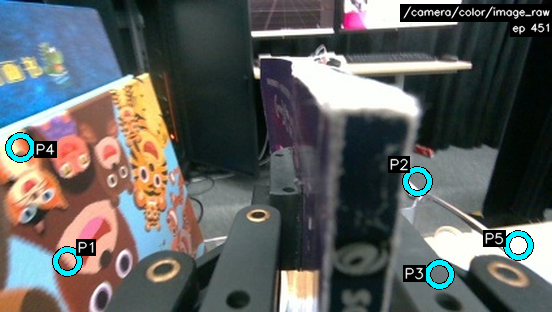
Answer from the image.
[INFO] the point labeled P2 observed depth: 186 cm
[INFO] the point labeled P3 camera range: 6 cm
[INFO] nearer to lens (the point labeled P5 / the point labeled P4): The point labeled P4
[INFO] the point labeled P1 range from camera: 9 cm
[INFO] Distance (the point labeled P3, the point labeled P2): 201 cm
